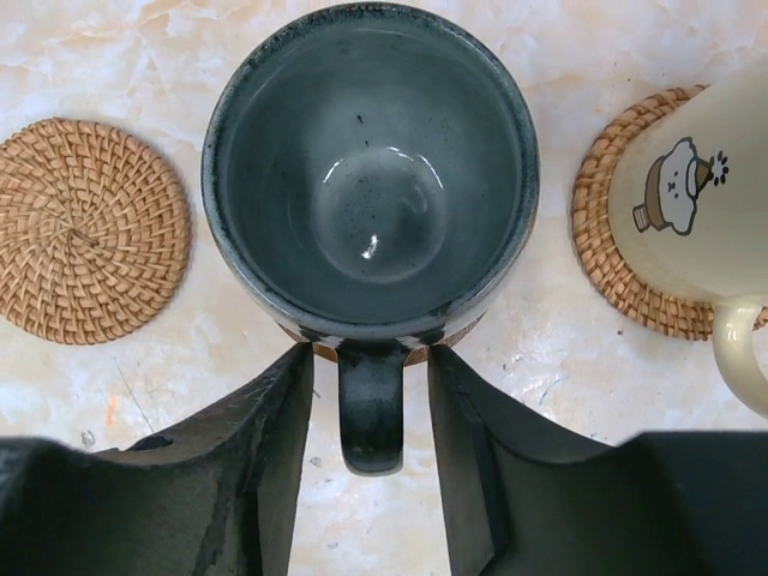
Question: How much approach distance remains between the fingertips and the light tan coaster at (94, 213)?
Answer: 0.075 m.

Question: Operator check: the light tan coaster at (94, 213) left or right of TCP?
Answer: Left.

